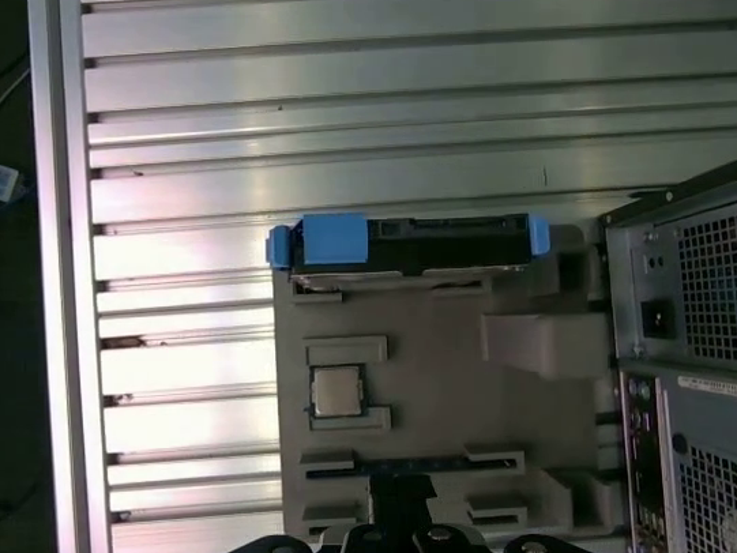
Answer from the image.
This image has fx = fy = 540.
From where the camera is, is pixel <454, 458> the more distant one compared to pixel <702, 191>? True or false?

True

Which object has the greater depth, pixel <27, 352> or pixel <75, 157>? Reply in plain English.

It would be pixel <27, 352>.

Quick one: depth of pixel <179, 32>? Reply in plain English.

38.8 centimetres or so.

